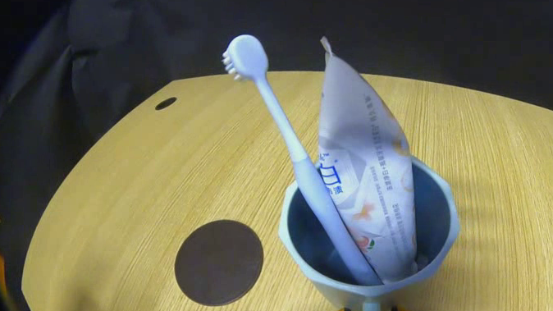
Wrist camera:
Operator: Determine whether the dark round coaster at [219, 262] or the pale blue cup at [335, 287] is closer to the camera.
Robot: The pale blue cup.
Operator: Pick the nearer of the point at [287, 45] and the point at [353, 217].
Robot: The point at [353, 217].
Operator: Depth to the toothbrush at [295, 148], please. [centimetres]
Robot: 11.7 centimeters.
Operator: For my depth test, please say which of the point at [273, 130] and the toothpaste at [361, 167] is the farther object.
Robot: The point at [273, 130].
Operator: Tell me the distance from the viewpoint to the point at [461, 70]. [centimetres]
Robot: 34.9 centimeters.
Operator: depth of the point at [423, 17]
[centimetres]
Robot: 31.8 centimeters.
